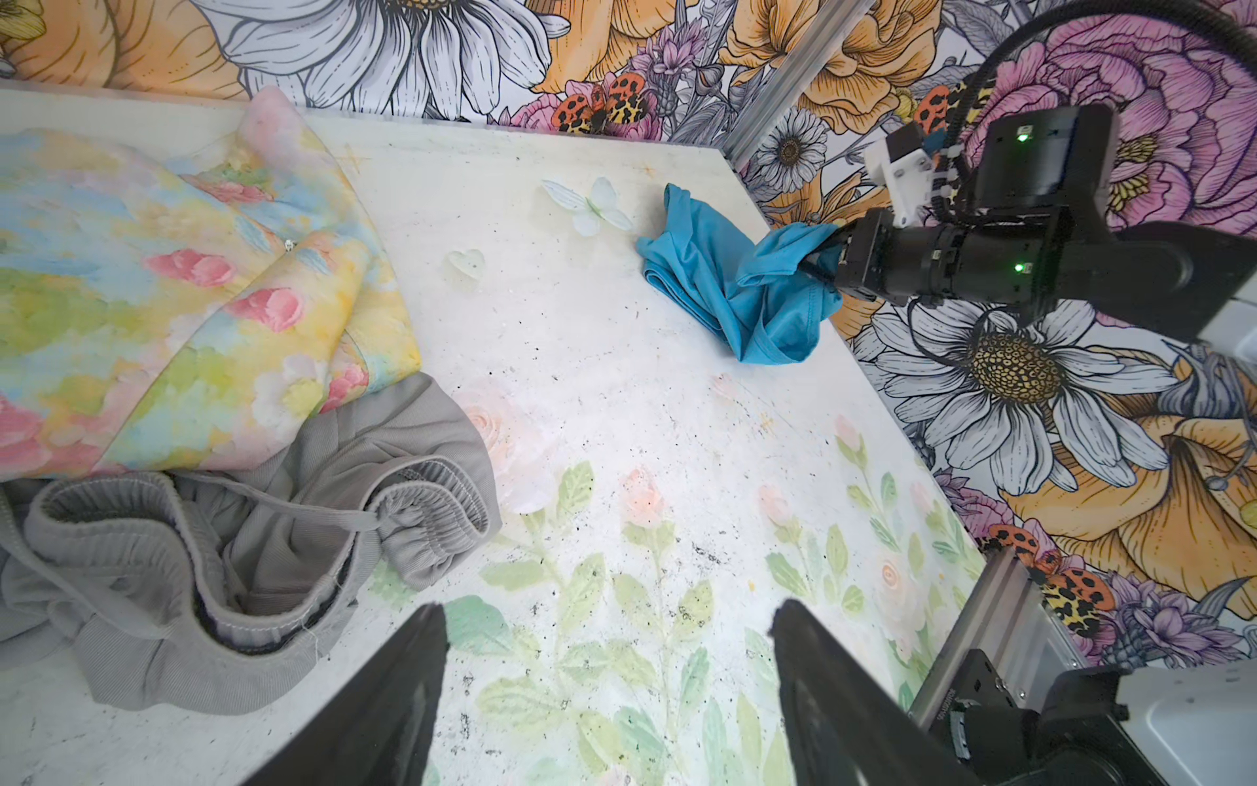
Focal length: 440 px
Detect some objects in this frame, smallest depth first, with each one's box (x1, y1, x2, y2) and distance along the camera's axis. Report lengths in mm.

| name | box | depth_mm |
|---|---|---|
| gray fabric garment | [0, 373, 501, 714] | 191 |
| yellow floral cloth | [0, 89, 420, 479] | 211 |

